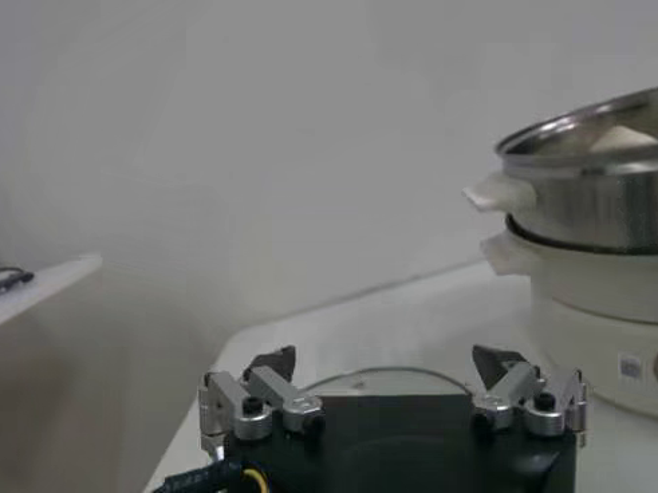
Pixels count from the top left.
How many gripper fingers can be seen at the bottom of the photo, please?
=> Two fingers
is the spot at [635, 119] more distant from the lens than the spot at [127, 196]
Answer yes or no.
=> No.
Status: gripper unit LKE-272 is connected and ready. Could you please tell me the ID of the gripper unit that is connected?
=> LKE-272
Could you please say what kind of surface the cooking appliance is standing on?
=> A white tabletop
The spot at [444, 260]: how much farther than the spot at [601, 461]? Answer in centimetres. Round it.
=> 43
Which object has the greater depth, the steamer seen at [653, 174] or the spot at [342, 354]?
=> spot at [342, 354]
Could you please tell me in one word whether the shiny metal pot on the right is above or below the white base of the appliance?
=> Above
